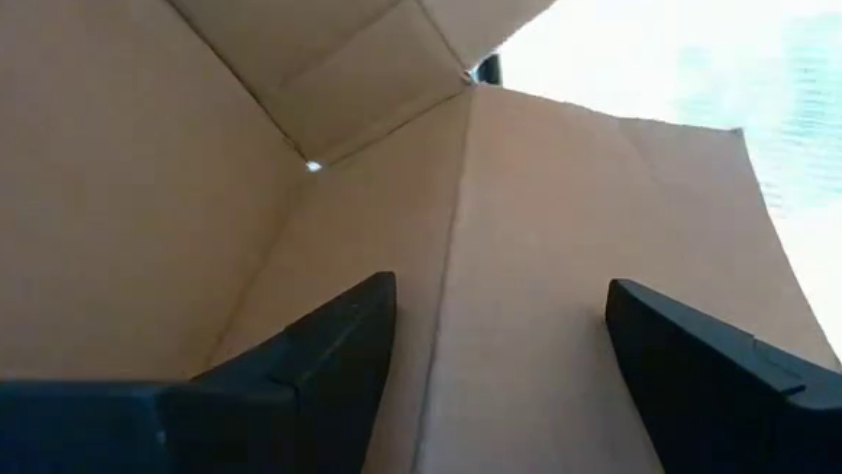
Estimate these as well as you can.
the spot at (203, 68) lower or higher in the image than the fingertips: higher
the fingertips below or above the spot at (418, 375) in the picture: above
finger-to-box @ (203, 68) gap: 13.9 cm
